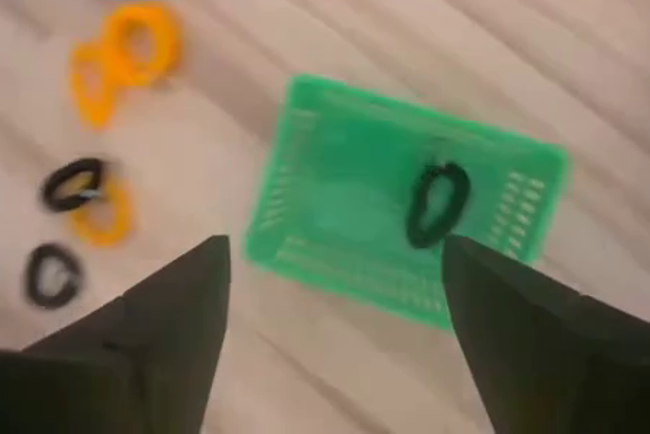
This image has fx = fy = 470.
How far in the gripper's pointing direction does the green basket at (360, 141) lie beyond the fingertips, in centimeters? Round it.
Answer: About 21cm, forward only.
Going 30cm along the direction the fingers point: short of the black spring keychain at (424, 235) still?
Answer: Nope.
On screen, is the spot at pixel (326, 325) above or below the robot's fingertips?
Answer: In the image, the spot at pixel (326, 325) is below the robot's fingertips.
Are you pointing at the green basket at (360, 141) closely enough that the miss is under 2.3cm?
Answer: Nope.
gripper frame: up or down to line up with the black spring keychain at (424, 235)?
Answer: Shift down.
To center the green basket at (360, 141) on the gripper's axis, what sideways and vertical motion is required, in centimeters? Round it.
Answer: Move 3cm to the right and 3cm down.
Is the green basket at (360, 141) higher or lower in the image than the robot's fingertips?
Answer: The green basket at (360, 141) is higher in the image.
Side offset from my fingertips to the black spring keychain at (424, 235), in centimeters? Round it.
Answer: Best guess: 7cm to the right.
